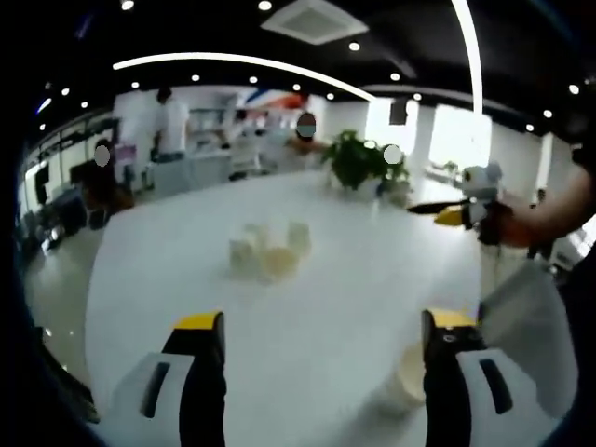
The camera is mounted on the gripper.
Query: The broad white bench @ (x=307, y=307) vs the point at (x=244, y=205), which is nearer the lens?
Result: broad white bench @ (x=307, y=307)
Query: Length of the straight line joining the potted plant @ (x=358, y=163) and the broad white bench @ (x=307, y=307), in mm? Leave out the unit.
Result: 622
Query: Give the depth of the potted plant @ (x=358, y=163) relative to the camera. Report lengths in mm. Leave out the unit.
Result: 760
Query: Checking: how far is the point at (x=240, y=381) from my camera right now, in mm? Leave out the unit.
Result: 181
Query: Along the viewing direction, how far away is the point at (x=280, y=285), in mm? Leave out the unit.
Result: 359
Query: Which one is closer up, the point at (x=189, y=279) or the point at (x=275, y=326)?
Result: point at (x=275, y=326)
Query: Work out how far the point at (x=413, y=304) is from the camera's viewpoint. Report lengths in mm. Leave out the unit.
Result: 327
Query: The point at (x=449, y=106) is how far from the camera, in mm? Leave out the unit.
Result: 3637
